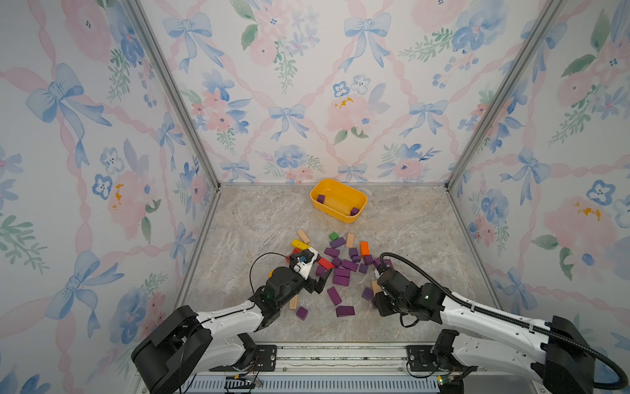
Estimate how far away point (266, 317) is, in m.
0.62
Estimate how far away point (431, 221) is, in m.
1.09
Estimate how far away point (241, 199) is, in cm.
117.5
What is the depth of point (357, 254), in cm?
96.4
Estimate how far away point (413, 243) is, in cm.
102.3
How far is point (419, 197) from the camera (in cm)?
118.7
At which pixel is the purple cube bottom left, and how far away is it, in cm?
(302, 312), 82.5 cm
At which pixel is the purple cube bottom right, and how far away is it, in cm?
(368, 293), 86.6 cm
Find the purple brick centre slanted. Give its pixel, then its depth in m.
(347, 264), 0.956 m
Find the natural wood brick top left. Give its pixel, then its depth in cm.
(304, 238), 102.5 cm
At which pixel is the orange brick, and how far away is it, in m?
(365, 247), 0.995 m
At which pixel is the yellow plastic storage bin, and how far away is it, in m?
(340, 198), 1.166 m
